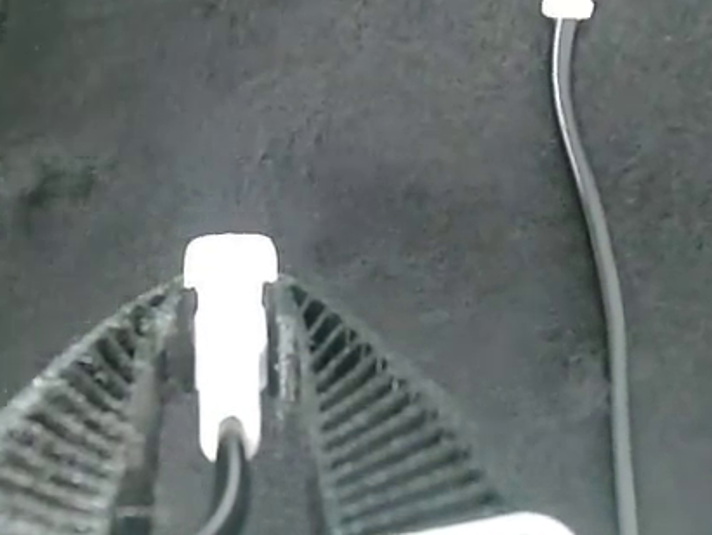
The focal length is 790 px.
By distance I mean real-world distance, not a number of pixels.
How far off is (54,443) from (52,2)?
0.303 ft

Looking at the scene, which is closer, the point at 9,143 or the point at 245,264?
the point at 245,264

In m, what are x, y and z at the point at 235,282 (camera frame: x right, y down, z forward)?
(-0.019, 0.002, 0.125)

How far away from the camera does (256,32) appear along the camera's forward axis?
5.84 inches

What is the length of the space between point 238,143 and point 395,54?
0.115 ft

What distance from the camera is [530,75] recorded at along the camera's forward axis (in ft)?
0.511

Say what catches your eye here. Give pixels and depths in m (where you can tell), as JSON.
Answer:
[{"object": "black cable", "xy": [593, 231]}, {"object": "small white two-prong plug", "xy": [228, 343], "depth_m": 0.123}]

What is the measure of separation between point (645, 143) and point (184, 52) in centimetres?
9.2

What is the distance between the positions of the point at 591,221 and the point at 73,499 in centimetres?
11.7

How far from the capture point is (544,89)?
157 millimetres

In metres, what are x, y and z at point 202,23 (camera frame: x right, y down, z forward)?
(-0.029, -0.047, 0.147)

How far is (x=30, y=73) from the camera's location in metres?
0.147

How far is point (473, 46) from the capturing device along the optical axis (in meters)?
0.153

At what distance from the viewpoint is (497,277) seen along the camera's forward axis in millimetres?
166

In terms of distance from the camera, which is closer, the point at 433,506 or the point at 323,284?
the point at 433,506

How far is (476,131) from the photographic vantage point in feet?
0.518

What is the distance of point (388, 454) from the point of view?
3.68 inches

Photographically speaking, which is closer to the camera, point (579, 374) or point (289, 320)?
point (289, 320)
